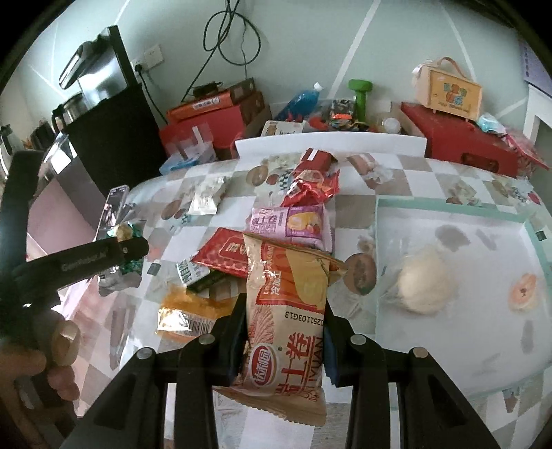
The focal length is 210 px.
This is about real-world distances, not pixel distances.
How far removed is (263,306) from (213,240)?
17.3cm

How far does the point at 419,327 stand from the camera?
6.33 inches

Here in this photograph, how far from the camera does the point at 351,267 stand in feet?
0.73

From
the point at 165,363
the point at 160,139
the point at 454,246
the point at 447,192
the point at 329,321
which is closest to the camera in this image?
the point at 165,363

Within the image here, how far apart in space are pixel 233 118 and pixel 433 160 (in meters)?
0.48

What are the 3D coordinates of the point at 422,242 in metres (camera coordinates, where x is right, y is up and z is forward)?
(0.175, 0.001, 0.218)

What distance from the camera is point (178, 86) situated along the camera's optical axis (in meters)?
0.56

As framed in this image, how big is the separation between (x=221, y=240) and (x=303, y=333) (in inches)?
6.95

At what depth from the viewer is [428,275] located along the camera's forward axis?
15.2 centimetres

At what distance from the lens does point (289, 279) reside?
95 millimetres

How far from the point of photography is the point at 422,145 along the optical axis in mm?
322

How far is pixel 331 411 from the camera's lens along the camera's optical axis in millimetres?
135

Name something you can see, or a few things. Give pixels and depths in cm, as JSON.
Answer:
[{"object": "wrapped bun", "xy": [426, 285], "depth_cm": 15.3}, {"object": "red packet", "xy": [224, 254], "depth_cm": 22.0}, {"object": "yellow packet", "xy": [188, 313], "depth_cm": 16.8}, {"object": "pink roll packet", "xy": [289, 223], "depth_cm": 23.4}, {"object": "green dumbbell", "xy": [360, 93], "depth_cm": 47.2}]

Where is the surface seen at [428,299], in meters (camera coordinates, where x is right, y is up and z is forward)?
(0.133, -0.050, 0.151)

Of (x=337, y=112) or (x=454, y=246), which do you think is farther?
(x=337, y=112)

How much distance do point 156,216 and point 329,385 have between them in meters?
0.39

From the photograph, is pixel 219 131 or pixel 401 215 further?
pixel 219 131

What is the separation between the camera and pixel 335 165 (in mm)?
335
